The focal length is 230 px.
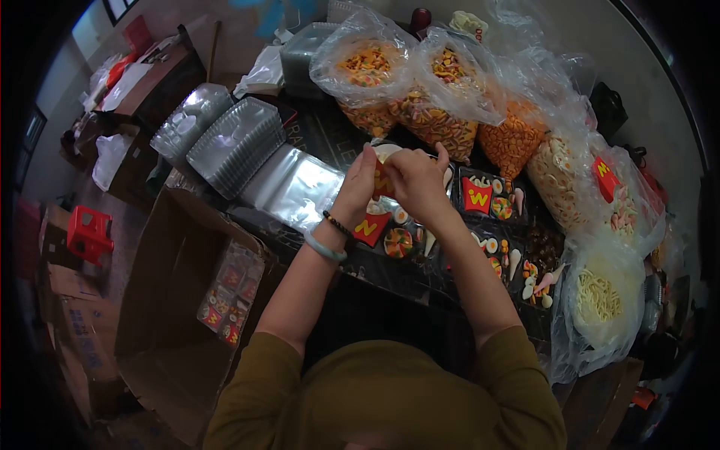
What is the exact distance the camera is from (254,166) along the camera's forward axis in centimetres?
44.8

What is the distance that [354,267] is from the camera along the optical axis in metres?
0.438

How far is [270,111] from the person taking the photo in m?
0.412

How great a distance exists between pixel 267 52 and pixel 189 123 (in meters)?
0.337

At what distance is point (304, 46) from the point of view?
44.3 centimetres

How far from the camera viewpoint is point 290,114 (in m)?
0.544

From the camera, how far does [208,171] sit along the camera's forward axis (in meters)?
0.391

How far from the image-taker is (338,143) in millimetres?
506

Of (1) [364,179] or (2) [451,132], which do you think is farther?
(2) [451,132]

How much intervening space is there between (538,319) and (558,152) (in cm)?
38.8

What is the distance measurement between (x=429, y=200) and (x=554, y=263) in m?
0.435

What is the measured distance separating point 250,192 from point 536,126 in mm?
674

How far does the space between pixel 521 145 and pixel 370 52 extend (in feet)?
1.380

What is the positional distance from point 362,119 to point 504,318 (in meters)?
0.484

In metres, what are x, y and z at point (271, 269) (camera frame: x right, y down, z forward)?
(-0.183, 0.082, 0.423)

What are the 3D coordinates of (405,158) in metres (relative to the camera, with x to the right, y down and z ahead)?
(0.054, -0.094, 0.297)

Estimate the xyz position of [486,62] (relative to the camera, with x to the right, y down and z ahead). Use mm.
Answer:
(256, -350, 339)

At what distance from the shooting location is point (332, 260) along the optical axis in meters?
0.324

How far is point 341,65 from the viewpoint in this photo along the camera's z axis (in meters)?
0.428

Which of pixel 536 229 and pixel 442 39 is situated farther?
pixel 536 229
